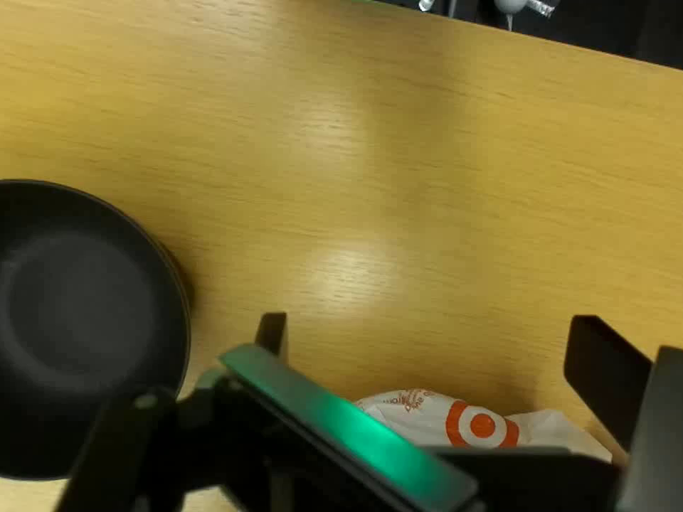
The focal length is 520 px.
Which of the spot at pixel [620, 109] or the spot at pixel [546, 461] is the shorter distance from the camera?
The spot at pixel [546, 461].
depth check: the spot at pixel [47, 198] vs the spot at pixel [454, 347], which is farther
The spot at pixel [454, 347].
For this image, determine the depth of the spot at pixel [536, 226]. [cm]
36.7 cm.
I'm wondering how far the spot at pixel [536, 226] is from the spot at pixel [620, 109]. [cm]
9.5 cm.
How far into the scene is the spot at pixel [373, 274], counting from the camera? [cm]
36.5 cm.
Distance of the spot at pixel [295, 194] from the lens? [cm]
35.2 cm.
